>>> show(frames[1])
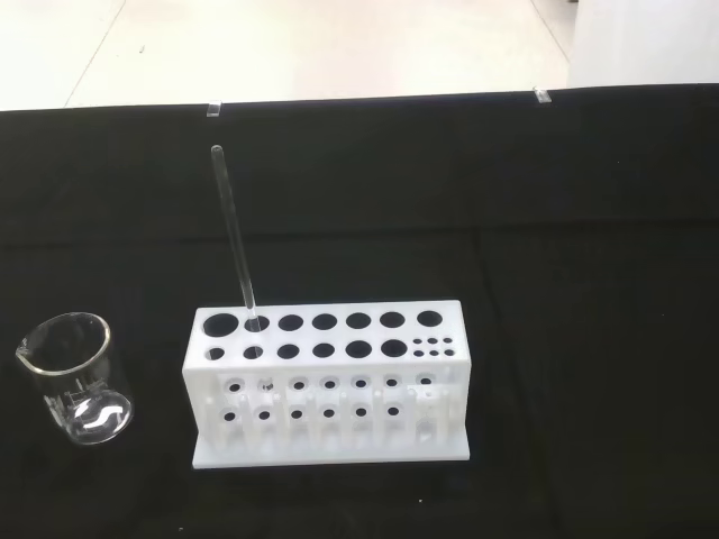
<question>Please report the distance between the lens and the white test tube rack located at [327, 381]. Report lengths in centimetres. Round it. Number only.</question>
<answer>55</answer>
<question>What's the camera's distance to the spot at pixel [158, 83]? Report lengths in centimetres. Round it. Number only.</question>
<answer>254</answer>
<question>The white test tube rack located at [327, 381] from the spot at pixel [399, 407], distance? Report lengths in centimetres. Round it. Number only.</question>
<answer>7</answer>
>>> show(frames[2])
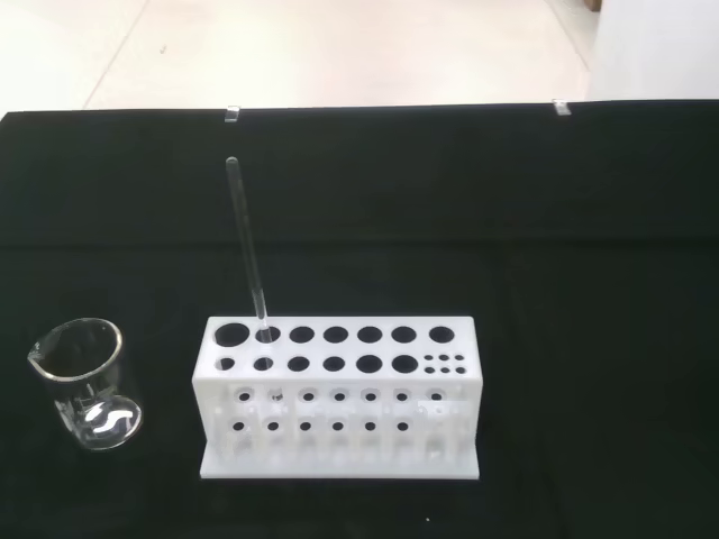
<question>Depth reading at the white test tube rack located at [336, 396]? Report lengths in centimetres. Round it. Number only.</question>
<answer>55</answer>
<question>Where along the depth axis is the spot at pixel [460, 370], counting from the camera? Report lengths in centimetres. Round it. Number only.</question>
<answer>55</answer>
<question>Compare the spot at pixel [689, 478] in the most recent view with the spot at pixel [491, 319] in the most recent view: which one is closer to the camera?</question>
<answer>spot at pixel [689, 478] in the most recent view</answer>
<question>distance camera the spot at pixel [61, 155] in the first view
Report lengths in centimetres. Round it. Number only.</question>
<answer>95</answer>
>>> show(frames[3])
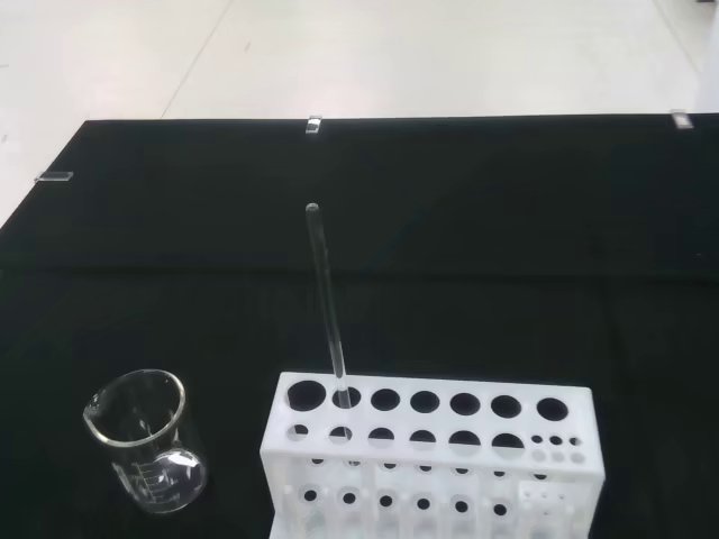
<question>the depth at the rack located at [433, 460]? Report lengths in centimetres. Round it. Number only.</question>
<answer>46</answer>
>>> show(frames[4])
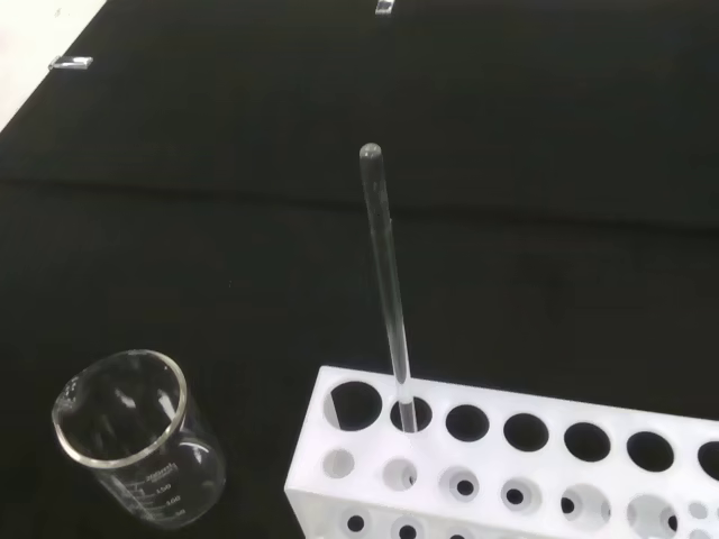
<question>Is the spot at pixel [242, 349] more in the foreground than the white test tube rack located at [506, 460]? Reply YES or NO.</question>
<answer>NO.</answer>
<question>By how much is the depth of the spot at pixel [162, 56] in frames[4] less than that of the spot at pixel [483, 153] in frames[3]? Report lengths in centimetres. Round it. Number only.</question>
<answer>16</answer>
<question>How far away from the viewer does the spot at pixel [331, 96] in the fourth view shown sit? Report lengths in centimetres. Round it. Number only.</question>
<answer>68</answer>
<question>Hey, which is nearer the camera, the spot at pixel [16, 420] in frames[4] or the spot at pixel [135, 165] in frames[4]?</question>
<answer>spot at pixel [16, 420] in frames[4]</answer>
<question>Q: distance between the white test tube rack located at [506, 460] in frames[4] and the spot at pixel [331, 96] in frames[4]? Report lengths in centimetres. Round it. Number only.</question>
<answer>45</answer>
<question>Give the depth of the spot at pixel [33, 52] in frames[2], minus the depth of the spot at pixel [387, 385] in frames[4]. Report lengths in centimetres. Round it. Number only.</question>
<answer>231</answer>
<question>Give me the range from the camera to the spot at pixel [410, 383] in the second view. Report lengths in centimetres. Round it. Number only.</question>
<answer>54</answer>
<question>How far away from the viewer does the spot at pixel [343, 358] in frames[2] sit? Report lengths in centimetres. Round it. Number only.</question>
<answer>55</answer>
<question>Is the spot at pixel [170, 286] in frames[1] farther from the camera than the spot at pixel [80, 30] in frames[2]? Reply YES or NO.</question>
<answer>NO.</answer>
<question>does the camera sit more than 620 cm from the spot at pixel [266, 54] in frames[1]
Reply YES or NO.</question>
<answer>NO.</answer>
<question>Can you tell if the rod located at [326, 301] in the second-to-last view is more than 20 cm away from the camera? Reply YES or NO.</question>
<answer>YES.</answer>
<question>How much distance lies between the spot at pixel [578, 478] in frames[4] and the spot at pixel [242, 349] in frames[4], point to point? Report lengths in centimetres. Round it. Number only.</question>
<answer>25</answer>
